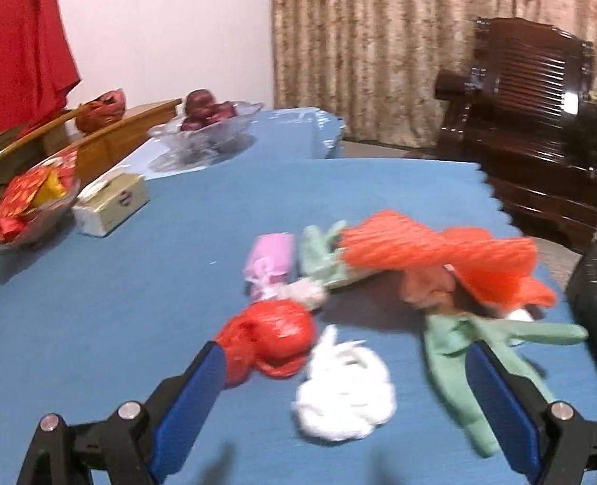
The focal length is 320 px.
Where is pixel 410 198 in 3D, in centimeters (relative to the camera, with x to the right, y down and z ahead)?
(15.5, -6.4, 42.8)

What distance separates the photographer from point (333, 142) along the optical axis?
100.5 cm

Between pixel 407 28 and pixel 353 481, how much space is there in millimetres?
2323

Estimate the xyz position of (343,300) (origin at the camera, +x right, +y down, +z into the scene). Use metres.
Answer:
(0.040, 0.052, 0.285)

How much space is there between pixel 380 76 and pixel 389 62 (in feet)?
0.407

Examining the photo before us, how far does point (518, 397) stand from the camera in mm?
63

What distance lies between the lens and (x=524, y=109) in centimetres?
131.9

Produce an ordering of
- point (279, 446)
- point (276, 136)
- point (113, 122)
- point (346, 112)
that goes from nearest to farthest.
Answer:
point (279, 446) → point (276, 136) → point (113, 122) → point (346, 112)

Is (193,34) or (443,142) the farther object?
(193,34)

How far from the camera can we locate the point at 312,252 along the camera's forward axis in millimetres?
294

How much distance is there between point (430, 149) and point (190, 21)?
185.2cm

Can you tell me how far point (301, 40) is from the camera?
7.092 feet

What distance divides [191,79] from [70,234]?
5.559 feet

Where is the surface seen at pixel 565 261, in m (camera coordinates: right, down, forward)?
(1.061, 0.061, 0.964)

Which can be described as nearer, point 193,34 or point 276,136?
point 276,136

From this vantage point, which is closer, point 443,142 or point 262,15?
point 443,142

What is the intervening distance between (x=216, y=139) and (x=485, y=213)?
527mm

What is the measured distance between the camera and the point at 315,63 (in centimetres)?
220.6

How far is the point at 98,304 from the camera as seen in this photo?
0.322m

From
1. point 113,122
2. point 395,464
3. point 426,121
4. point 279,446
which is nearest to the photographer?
point 395,464

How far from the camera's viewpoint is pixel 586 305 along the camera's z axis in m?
0.204

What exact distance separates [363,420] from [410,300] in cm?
10.4

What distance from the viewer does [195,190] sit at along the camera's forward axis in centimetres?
53.5
